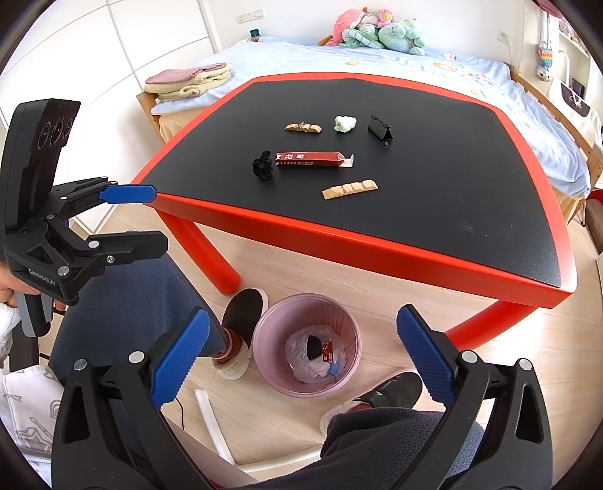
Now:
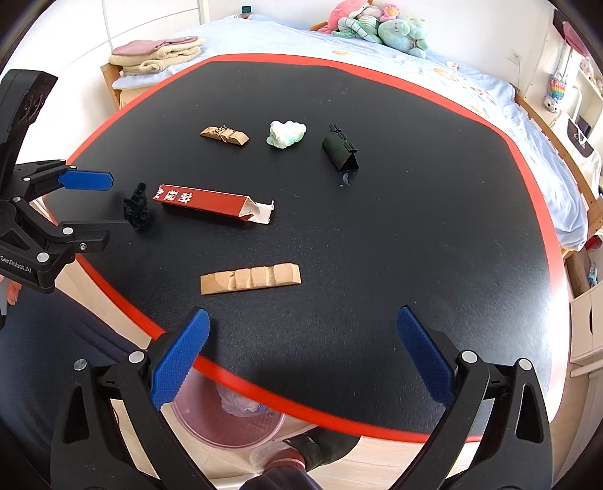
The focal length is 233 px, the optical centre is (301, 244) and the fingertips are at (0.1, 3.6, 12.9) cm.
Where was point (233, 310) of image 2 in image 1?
[346, 204]
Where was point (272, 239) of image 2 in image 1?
[355, 174]
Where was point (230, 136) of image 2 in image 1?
[310, 127]
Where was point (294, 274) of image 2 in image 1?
[374, 184]
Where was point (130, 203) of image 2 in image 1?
[261, 161]
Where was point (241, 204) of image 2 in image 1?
[337, 156]
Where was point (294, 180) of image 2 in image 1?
[358, 147]
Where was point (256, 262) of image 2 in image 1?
[352, 181]
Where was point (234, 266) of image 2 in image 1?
[340, 183]
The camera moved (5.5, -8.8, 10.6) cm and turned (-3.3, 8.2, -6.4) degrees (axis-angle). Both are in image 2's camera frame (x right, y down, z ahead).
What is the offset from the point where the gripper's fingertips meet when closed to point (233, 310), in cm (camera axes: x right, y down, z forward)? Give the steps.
Match in image 1: (346, 204)
Lens distortion: small
Without the rotation = (346, 204) rotated by (3.3, -8.2, 6.4) degrees = (317, 194)
Parallax in y = 194 − 310 = -116 px
Pixels from centre = 194 − 244 = -50 px
Depth = (focal length × move down − pixels from centre × move ahead) / parallax = (233 × (-8.8) − (-50) × 10.6) / (-116) = (-2050.4 − (-530)) / (-116) = -1520.4 / (-116) = 13.1 cm
Right of the camera ≈ -4.0 cm
Down from the camera ≈ 3.9 cm
From the fingertips = (right, down, depth) − fingertips = (-4.0, 3.9, 13.1) − (0.1, 3.6, 12.9) = (-4.1, 0.3, 0.2) cm
Between the fingers? maybe
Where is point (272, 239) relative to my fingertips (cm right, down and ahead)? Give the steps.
Match in image 1: (355, 174)
Lens distortion: too large to triangulate
Depth ≈ 14.9 cm
Right of the camera = (x − centre x) × depth / focal length = (272 − 301) × 14.9 / 233 = -1.9 cm
Down from the camera = (y − centre y) × depth / focal length = (239 − 244) × 14.9 / 233 = -0.3 cm
From the fingertips = (right, down, depth) − fingertips = (-1.9, -0.3, 14.9) − (0.1, 3.6, 12.9) = (-2.0, -3.9, 2.0) cm
Between the fingers? no
